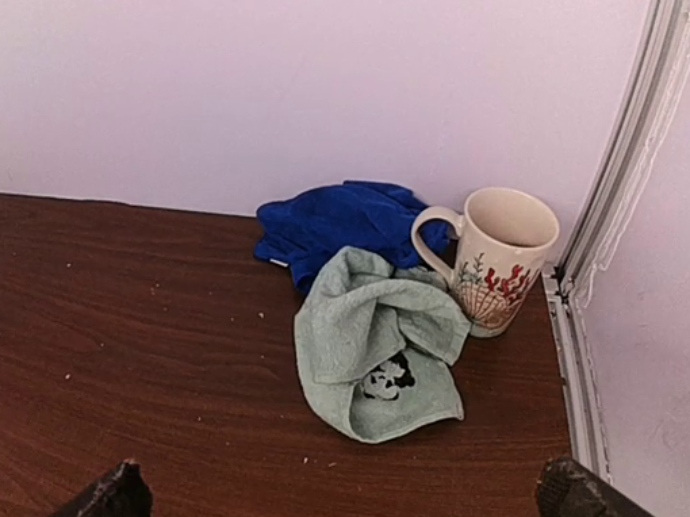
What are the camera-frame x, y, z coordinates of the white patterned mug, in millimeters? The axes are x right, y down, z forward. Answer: (171, -17, 442)
